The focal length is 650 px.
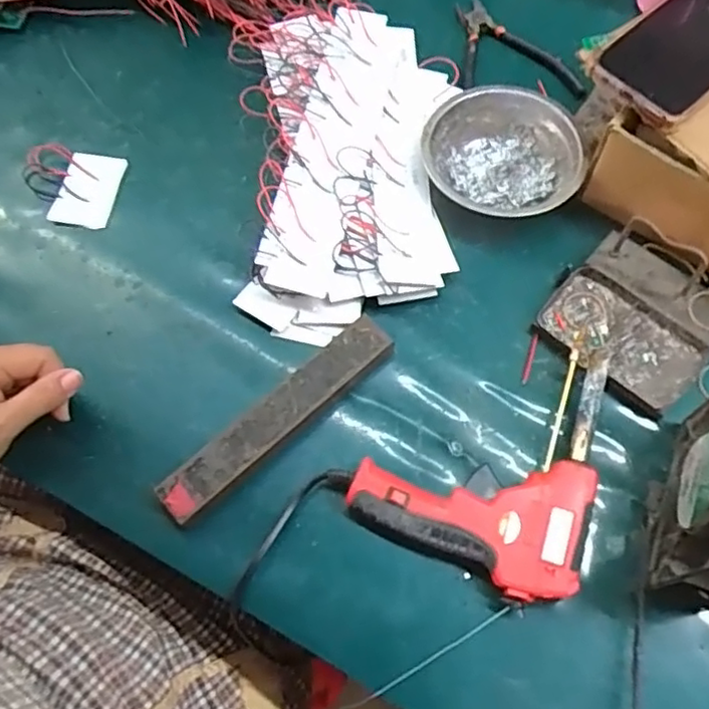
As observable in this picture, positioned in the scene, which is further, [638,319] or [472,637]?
[638,319]

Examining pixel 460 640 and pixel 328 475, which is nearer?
pixel 460 640

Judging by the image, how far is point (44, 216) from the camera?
53.7cm

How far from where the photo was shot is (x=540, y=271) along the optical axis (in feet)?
1.676

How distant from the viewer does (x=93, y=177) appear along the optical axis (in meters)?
0.545

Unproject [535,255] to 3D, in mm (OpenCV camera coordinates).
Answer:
(145, -79, 517)

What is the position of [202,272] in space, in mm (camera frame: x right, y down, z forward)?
(-121, -65, 513)

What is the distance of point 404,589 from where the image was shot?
41.6 centimetres

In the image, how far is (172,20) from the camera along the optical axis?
0.615m

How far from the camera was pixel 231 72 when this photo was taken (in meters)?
0.575

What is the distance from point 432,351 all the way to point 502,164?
0.178 m

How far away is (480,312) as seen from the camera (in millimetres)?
498

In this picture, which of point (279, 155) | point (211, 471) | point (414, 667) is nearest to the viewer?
point (414, 667)

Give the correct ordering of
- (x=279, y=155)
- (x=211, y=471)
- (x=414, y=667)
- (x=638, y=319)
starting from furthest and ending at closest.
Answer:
(x=279, y=155)
(x=638, y=319)
(x=211, y=471)
(x=414, y=667)

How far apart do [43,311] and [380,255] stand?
26.8 cm

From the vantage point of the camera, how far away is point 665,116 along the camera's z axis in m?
0.436

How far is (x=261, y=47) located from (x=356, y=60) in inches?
3.43

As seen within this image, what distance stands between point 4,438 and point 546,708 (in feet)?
1.217

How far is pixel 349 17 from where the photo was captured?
0.580 m

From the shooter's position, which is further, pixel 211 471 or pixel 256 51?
pixel 256 51

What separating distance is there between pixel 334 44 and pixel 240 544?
0.429m

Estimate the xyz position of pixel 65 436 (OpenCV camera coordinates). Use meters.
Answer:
(-0.206, 0.058, 0.462)

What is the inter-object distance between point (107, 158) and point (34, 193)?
0.069 meters
